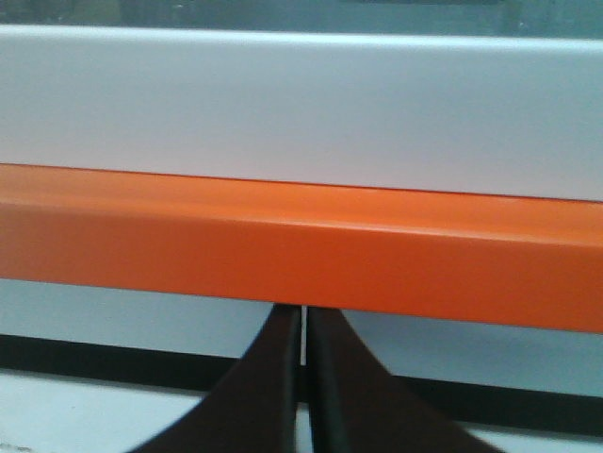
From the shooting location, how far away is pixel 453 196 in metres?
0.11

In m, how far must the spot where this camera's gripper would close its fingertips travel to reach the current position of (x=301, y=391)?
0.04

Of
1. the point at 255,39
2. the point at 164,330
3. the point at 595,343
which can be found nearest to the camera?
the point at 255,39

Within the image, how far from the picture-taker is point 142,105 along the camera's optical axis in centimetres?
11.5

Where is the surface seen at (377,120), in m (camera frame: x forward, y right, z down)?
(0.107, 0.017, -0.021)

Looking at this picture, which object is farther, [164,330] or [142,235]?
[164,330]

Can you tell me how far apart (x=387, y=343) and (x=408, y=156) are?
66mm

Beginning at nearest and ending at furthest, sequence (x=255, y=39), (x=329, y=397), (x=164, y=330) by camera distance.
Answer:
(x=329, y=397), (x=255, y=39), (x=164, y=330)

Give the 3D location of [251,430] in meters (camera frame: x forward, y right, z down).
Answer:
(0.063, -0.007, 0.029)

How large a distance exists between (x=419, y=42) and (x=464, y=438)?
2.97 inches

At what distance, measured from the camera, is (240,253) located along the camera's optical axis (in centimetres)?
10.5

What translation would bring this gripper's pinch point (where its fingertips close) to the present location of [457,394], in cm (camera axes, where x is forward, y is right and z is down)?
(3.5, 5.2, 3.0)

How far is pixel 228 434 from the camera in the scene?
61mm

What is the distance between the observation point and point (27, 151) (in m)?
0.13

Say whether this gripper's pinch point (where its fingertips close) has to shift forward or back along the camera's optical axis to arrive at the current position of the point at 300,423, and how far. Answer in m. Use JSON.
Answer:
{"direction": "forward", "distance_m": 0.039}

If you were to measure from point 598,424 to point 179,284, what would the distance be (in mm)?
143

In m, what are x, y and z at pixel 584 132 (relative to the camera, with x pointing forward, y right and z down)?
(0.101, 0.061, -0.017)

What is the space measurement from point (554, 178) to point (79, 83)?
11.5cm

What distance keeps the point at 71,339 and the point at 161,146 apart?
10.1 cm

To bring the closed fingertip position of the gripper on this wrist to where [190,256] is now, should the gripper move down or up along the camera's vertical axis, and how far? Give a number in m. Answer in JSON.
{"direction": "up", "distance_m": 0.020}

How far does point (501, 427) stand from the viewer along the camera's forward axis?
157 mm

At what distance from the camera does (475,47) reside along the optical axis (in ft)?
0.32

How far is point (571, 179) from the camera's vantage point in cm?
10.7

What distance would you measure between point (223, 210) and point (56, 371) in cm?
12.2

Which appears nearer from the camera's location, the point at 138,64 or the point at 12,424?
the point at 138,64

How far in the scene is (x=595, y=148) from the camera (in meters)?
0.10
